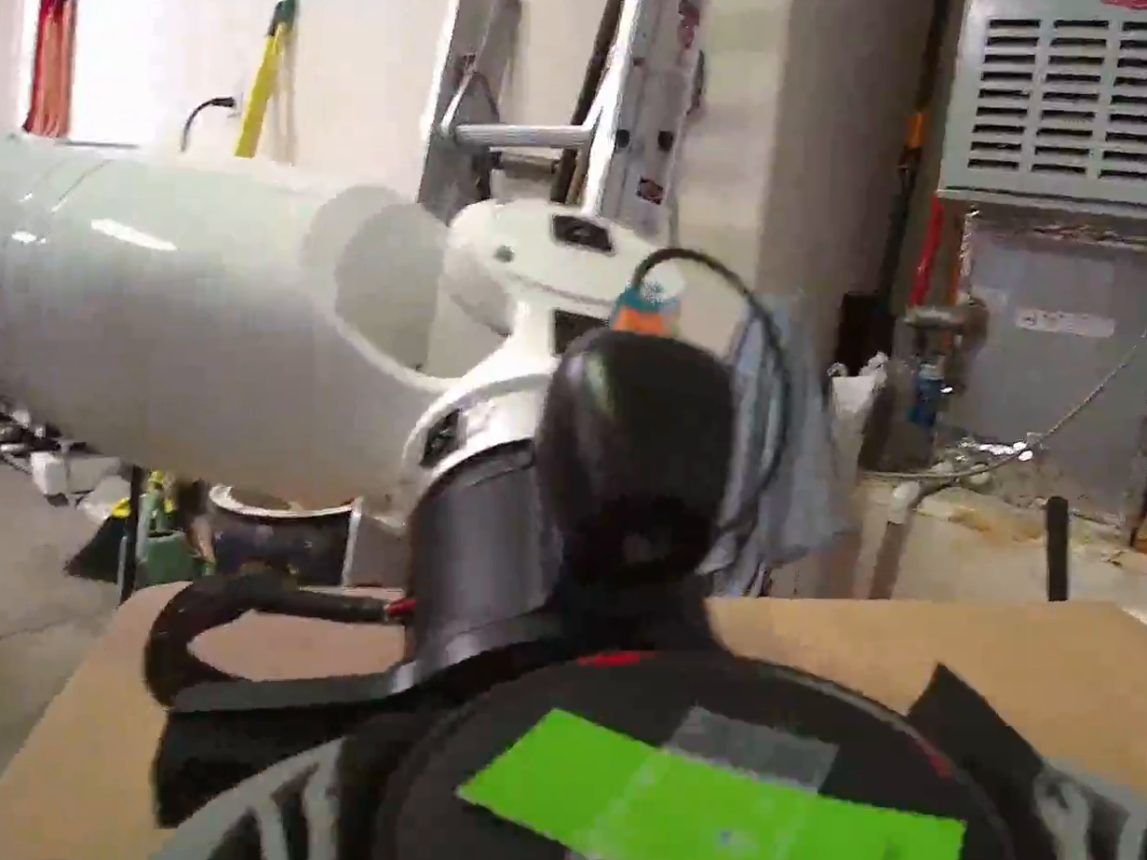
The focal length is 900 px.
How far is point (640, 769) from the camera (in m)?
0.10
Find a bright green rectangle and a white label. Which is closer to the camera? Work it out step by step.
Bright green rectangle: pixel (759, 846), depth ~ 8.8 cm
White label: pixel (1032, 315), depth ~ 145.5 cm
Compare the depths: 8.8 < 145.5
Answer: bright green rectangle
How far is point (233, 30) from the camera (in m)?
2.18
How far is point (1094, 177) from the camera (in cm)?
122.5
